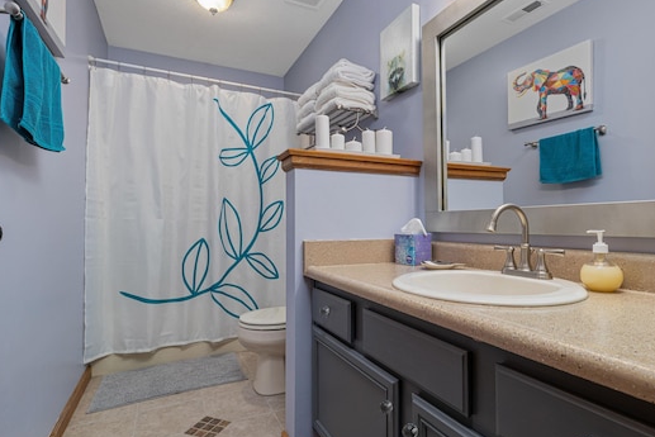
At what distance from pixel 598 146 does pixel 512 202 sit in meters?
0.31

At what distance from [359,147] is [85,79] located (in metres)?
1.71

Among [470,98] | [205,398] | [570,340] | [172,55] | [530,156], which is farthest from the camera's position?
[172,55]

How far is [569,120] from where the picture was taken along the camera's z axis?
3.25 ft

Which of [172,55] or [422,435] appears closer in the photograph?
[422,435]

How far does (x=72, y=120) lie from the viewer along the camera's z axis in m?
1.95

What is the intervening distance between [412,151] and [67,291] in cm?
183

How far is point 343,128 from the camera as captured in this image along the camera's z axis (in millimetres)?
2148

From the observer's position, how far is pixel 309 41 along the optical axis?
287 centimetres

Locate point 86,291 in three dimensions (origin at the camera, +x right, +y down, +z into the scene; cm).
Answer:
(-142, 44, 223)

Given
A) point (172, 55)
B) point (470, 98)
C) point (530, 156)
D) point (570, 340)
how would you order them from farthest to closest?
1. point (172, 55)
2. point (470, 98)
3. point (530, 156)
4. point (570, 340)

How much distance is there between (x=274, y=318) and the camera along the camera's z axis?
6.70 ft

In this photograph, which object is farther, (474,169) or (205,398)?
(205,398)

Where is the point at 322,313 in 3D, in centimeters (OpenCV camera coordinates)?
(-1, 34, 131)

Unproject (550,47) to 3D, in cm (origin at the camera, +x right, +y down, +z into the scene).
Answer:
(68, -52, 104)

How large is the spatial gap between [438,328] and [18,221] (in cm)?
138

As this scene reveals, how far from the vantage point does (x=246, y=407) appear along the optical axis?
1.87 m

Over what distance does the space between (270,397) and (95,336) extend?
3.76 feet

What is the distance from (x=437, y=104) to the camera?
148 cm

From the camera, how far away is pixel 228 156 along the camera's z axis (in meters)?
2.61

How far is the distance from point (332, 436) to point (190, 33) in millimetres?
2904

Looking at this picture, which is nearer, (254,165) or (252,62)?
(254,165)

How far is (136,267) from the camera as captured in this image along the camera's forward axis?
7.79 feet
